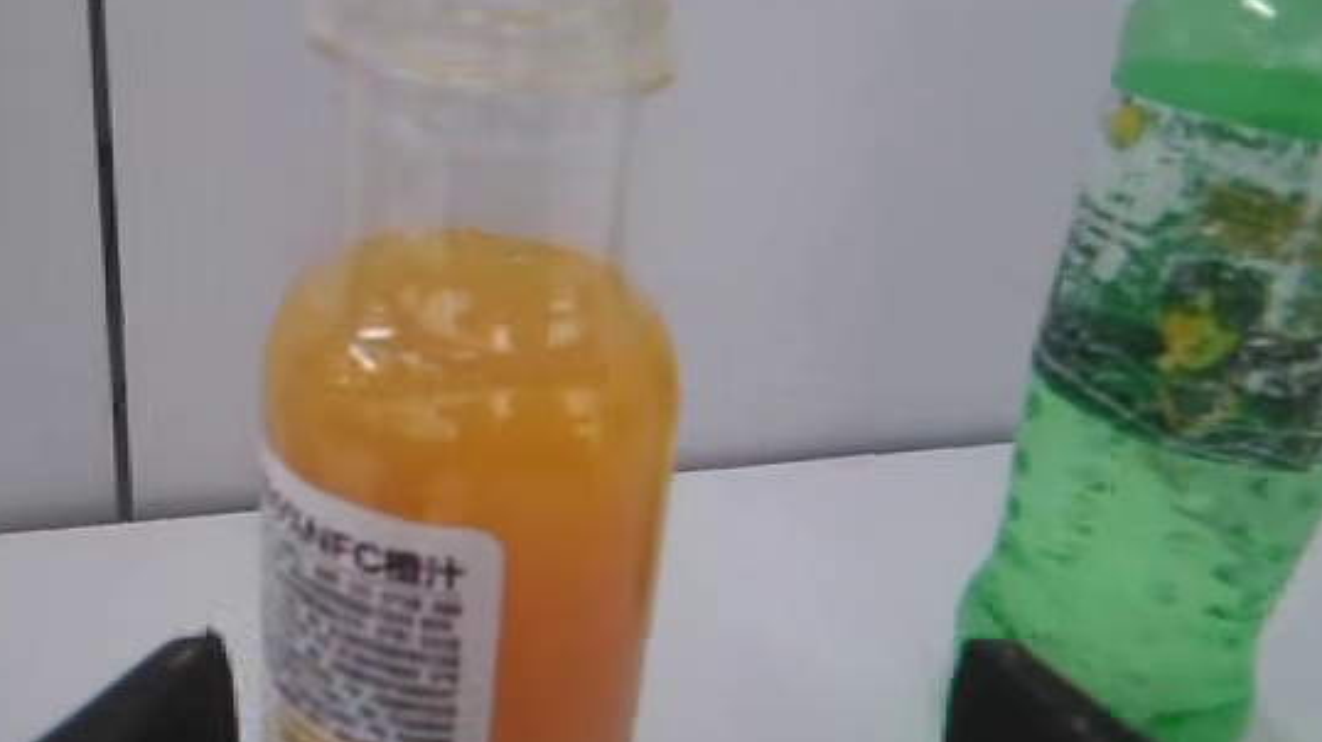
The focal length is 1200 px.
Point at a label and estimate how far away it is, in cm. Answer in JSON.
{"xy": [1195, 318], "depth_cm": 22.4}
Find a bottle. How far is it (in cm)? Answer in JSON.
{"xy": [1175, 485], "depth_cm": 23.3}
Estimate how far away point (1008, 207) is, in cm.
40.0
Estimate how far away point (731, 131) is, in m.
0.353
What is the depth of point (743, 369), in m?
0.395
